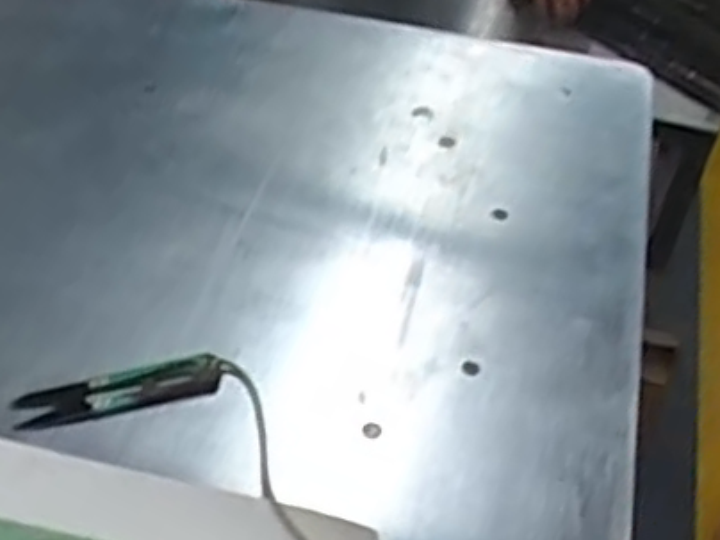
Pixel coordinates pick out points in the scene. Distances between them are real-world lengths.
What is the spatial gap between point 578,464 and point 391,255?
166 mm

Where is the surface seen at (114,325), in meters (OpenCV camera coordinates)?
(-0.133, 0.030, 0.566)

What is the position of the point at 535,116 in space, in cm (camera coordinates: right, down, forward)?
(12.1, -10.6, 71.5)

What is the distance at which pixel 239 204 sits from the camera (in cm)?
64.3

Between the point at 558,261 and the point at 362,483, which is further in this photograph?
the point at 558,261

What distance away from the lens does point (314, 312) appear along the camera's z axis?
1.930 feet

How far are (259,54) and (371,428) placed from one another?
31.8 cm

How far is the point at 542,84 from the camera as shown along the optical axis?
29.24 inches

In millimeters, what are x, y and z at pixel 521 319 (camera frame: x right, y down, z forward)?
(91, 28, 585)

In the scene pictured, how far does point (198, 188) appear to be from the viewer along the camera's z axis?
0.644 m

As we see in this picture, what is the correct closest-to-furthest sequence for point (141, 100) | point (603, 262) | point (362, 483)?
point (362, 483) → point (603, 262) → point (141, 100)

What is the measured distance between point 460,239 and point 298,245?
0.096 metres

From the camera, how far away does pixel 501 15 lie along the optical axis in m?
1.333

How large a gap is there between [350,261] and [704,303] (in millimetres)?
802

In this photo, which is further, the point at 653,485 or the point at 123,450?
the point at 653,485

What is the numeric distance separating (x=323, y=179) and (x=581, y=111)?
0.198 meters

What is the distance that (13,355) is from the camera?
1.804ft

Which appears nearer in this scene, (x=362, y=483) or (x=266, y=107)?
(x=362, y=483)

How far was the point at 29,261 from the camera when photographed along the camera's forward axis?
0.605 metres

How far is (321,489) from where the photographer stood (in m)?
0.496

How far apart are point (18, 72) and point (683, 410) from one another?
94.0cm

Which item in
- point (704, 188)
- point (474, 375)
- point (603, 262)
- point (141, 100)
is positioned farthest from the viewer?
point (704, 188)

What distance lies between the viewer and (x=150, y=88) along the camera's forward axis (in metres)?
0.707
